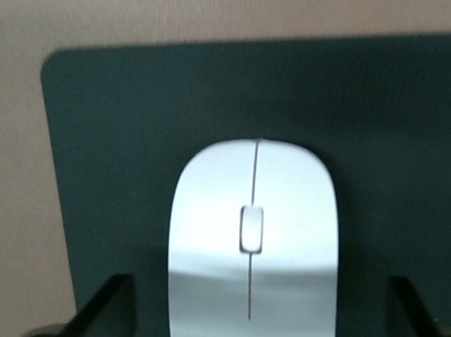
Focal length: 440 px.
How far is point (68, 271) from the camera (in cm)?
17.5
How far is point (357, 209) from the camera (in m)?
0.161
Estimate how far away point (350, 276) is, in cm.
16.7
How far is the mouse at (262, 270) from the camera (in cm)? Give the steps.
True span ≈ 5.5 cm
Endpoints: (168, 270), (337, 270)
Apparent span = 337 − 168 = 169 px
Depth = focal length × true span / apparent span = 440 × 5.5 / 169 = 14.3 cm
